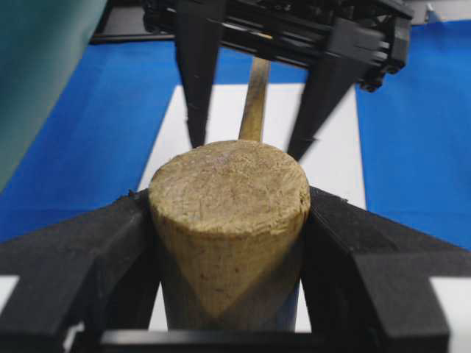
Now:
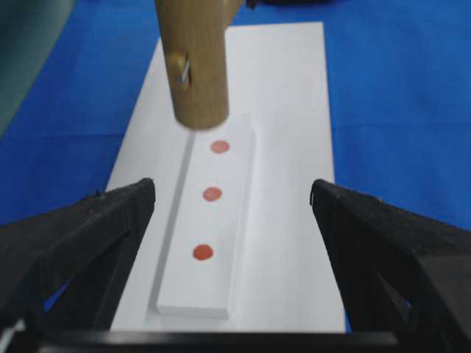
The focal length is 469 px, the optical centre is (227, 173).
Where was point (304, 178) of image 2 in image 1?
hidden
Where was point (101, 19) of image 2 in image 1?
[112, 69]
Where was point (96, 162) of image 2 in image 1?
hidden
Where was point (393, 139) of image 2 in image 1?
[440, 231]
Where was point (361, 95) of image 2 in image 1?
[400, 172]
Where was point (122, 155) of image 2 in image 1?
hidden
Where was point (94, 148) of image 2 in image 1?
hidden
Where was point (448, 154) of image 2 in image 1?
out of view
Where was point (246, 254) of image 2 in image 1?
out of view
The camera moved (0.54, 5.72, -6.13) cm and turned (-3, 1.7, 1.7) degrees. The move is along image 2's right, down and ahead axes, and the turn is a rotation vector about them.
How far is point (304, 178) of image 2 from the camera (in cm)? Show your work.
In image 1: hidden, so can't triangulate
Depth by eye ≈ 44.2 cm
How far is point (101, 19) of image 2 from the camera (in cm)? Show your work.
In image 1: (112, 69)
Lens distortion: small
With the camera's turn undone = (112, 69) rotated by (3, -1.7, -1.7) degrees = (92, 46)
Shift in y = 46 − 19 = 27 px
Pixels from centre = 46 − 173 = -127 px
Depth = (focal length × move down − pixels from centre × move ahead) ÷ shift = (469 × 5.72 − (-127) × (-6.13)) ÷ 27 = (2682.68 − 778.51) ÷ 27 = 1904.17 ÷ 27 = 70.5 cm
